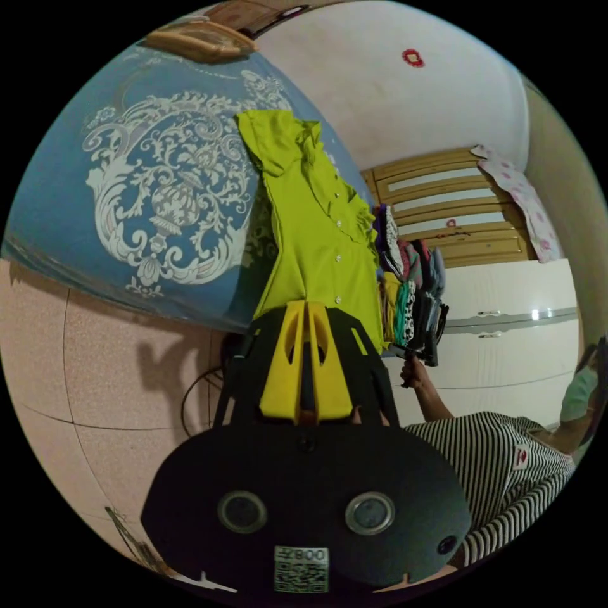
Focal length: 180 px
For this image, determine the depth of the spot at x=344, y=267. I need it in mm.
645
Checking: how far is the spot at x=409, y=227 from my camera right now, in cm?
206.0
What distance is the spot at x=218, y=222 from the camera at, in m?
0.267
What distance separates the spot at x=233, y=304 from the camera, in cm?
32.2
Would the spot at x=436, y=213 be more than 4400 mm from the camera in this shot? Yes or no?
No.
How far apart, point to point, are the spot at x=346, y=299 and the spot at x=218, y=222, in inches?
18.7
